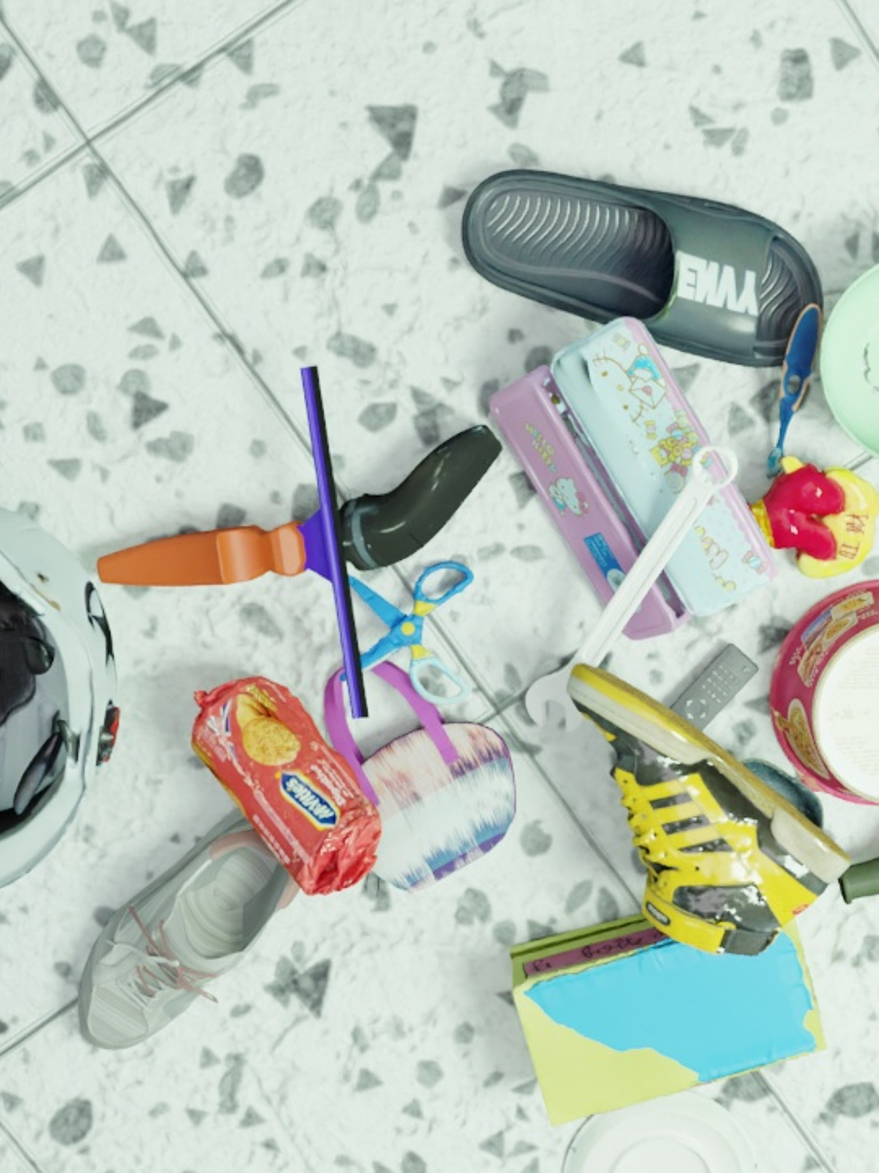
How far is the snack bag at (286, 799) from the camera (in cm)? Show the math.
Edge pixels: (216, 686), (362, 877)
True size across the view ≈ 17.1 cm
Size in the image = √((362 − 216)² + (877 − 686)²) = 240 px
Focal length ≈ 1490 px
Depth = focal length × true size / size in the image = 1490 × 17.1 / 240 = 106.2 cm
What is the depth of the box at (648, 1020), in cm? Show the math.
Edge pixels: (524, 1040), (804, 964)
True size across the view ≈ 21.9 cm
Size in the image = √((804 − 524)² + (1040 − 964)²) = 290 px
Depth = focal length × true size / size in the image = 1490 × 21.9 / 290 = 112.5 cm
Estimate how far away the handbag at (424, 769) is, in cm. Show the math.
Edge pixels: (387, 660), (454, 871)
True size across the view ≈ 16.3 cm
Size in the image = √((454 − 387)² + (871 − 660)²) = 221 px
Depth = focal length × true size / size in the image = 1490 × 16.3 / 221 = 109.9 cm
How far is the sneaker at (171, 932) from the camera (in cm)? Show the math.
Edge pixels: (79, 1024), (270, 850)
True size across the view ≈ 18.9 cm
Size in the image = √((270 − 79)² + (1024 − 850)²) = 258 px
Depth = focal length × true size / size in the image = 1490 × 18.9 / 258 = 109.2 cm
